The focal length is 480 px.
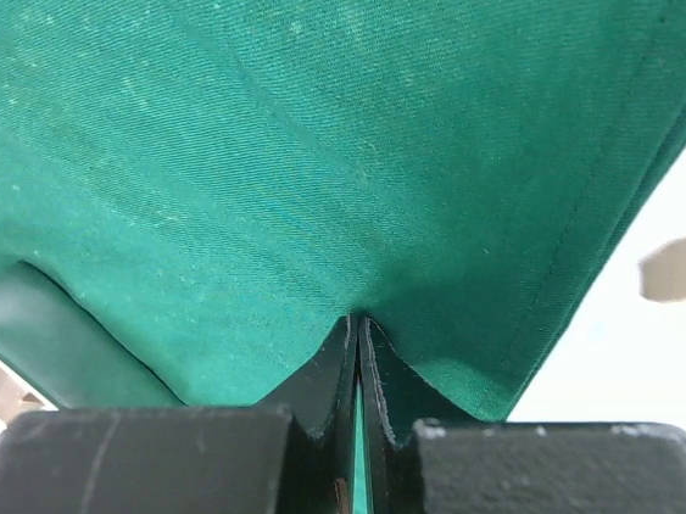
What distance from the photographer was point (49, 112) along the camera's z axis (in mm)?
159

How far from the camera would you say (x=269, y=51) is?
0.344 ft

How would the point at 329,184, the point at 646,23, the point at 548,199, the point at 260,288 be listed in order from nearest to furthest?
the point at 646,23 → the point at 548,199 → the point at 329,184 → the point at 260,288

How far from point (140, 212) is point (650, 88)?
15.4 centimetres

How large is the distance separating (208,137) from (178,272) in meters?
0.07

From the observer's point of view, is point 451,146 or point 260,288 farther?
point 260,288

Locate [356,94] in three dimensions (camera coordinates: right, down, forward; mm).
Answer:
(3, -34, 101)

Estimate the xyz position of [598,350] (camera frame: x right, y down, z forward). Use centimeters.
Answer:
(6.0, 2.2, 10.9)

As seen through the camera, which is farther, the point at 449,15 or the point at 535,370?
the point at 535,370

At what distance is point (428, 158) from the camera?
103 millimetres

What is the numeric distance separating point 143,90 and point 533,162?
0.339 ft

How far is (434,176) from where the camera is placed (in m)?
0.10

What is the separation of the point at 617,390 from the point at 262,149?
10.7 centimetres

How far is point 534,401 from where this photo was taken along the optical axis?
133mm

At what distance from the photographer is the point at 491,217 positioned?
104 millimetres

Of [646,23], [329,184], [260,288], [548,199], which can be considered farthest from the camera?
[260,288]

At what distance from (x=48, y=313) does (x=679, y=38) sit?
0.26 m

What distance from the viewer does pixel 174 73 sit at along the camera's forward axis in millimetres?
124

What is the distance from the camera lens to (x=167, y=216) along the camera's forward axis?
0.537 ft

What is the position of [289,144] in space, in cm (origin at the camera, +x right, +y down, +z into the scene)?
(-1.3, -2.7, 11.8)

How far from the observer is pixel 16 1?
0.424ft

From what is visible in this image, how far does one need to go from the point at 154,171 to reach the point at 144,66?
0.04m

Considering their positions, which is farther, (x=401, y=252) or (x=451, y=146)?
(x=401, y=252)
